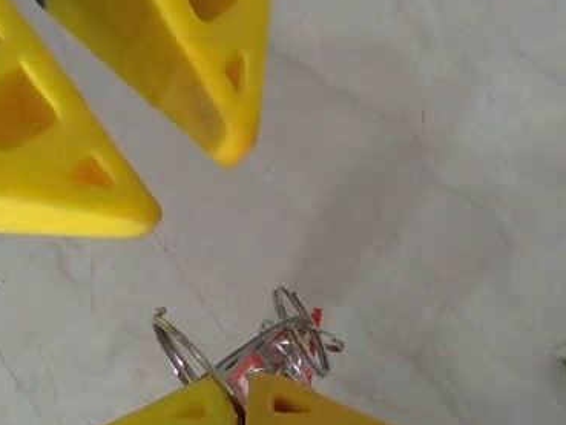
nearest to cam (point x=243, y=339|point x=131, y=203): point x=131, y=203
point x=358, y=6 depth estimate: 42.6 cm
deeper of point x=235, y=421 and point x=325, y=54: point x=325, y=54
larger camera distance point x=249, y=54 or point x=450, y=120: point x=450, y=120
